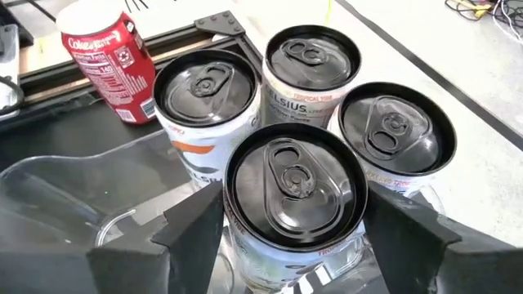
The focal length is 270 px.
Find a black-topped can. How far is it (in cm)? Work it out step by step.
Pixel: (393, 126)
Opposite edges: (359, 86), (431, 179)
Apparent size = √((431 − 359)² + (179 − 86)²) = 118 px
Real size ≈ 5.6 cm
Distance = focal length × real size ÷ apparent size = 270 × 5.6 ÷ 118 = 12.8 cm
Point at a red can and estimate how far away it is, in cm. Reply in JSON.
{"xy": [102, 41], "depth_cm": 22.9}
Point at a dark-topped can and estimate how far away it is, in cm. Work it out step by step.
Pixel: (206, 84)
Opposite edges: (168, 136), (257, 85)
Apparent size = √((257 − 168)² + (136 − 85)²) = 103 px
Real size ≈ 5.3 cm
Distance = focal length × real size ÷ apparent size = 270 × 5.3 ÷ 103 = 13.9 cm
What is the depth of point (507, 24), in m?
1.86
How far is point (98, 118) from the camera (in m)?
0.34
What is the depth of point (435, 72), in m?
1.60
